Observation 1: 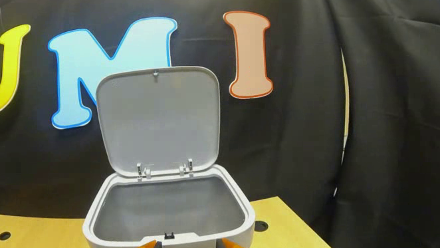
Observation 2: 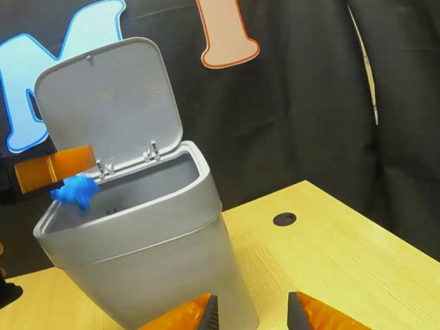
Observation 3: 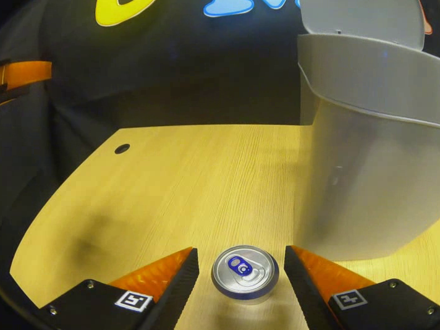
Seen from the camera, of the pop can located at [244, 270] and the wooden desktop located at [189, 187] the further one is the wooden desktop.
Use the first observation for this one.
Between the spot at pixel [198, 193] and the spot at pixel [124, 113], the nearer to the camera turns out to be the spot at pixel [124, 113].
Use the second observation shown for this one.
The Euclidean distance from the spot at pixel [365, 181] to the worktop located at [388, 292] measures 46.0 cm.
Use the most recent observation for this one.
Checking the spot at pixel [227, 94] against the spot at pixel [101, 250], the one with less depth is the spot at pixel [101, 250].
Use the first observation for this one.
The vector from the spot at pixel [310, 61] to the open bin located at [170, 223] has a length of 65.4 cm.
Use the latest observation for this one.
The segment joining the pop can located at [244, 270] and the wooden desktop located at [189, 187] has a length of 28.6 cm.
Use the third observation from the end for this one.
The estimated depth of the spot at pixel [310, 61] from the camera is 61.9 cm.
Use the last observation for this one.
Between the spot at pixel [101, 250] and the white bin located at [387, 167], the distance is 44.7 cm.
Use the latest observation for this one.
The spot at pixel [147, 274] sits 9.9 cm from the camera.
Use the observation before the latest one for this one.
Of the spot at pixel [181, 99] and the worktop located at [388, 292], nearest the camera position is the worktop located at [388, 292].
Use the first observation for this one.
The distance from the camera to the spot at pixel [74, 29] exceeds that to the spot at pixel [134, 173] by 7.0 cm.
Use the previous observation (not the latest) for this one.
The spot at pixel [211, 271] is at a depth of 26.6 cm.
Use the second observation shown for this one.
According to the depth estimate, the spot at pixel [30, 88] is 46.9 cm from the camera.
